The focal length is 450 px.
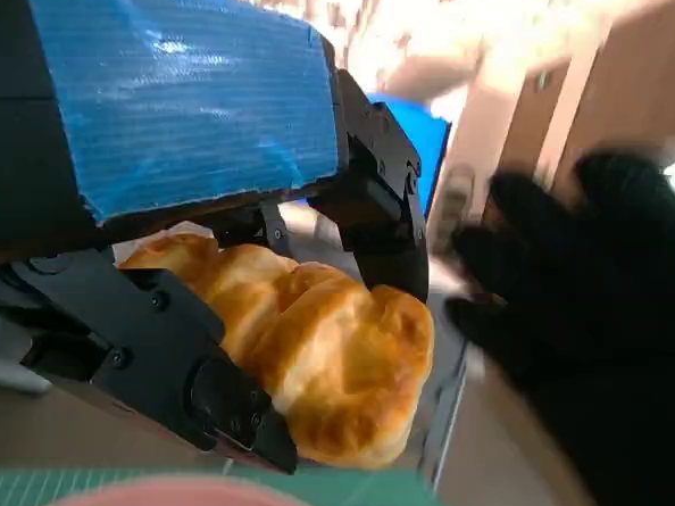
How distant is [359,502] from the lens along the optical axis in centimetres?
41.5

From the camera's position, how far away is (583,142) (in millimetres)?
3148

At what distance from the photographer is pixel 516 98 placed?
435.6 cm

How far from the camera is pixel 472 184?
178.61 inches

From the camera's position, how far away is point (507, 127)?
14.494 feet

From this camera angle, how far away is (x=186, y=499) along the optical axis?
0.247 metres

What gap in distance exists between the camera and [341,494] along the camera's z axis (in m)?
0.419

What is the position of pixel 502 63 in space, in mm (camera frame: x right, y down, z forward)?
(1614, -1853, 4346)

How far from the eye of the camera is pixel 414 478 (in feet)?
1.565

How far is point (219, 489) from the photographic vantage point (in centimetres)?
25.4
